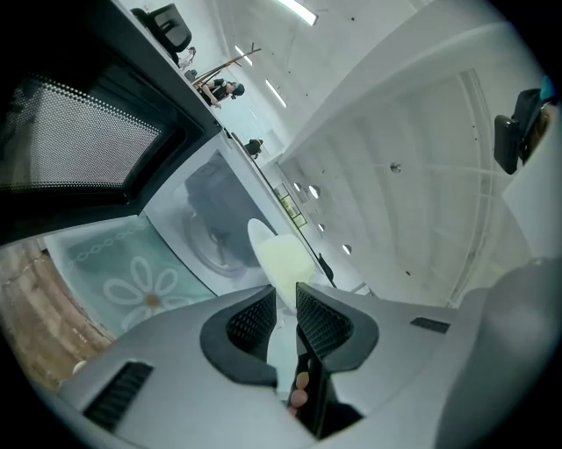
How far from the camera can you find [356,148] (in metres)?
2.80

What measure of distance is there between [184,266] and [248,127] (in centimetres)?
507.3

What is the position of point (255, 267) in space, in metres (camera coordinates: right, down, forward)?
(-0.077, 0.139, 0.387)

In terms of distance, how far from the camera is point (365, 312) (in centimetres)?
5.6

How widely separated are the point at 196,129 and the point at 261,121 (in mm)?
5188

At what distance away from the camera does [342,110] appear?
1287 mm

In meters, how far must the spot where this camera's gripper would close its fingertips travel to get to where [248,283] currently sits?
0.28

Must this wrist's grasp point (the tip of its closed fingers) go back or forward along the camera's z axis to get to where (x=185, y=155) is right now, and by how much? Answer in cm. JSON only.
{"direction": "forward", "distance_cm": 6.2}

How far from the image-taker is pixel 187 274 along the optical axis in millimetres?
254

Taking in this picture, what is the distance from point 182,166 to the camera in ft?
0.61

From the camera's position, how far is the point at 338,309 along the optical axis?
0.06m

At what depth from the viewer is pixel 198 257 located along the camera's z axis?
0.853 feet

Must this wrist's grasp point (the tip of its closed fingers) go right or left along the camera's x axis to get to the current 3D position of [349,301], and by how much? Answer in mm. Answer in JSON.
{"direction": "right", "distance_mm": 34}

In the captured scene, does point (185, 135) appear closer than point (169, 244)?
Yes

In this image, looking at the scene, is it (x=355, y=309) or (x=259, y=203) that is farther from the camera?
(x=259, y=203)

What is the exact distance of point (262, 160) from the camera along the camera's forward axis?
470.4 centimetres

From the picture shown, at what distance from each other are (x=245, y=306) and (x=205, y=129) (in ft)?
0.72

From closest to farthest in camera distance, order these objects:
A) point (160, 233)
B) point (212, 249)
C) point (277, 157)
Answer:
point (160, 233) → point (212, 249) → point (277, 157)

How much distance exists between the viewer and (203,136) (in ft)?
0.53

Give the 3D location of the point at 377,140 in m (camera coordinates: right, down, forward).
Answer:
(2.064, -1.766, 2.236)

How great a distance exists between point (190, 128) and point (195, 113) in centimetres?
2.4

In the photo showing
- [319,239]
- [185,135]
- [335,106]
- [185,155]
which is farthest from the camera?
[319,239]

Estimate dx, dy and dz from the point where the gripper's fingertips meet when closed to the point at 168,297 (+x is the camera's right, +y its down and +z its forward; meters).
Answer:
(-0.217, 0.087, 0.071)

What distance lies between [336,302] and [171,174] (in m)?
0.28

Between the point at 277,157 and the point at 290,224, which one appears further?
the point at 277,157

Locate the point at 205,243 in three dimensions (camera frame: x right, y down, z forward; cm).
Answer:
(-19.1, 5.4, 30.7)

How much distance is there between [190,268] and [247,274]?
0.563 feet
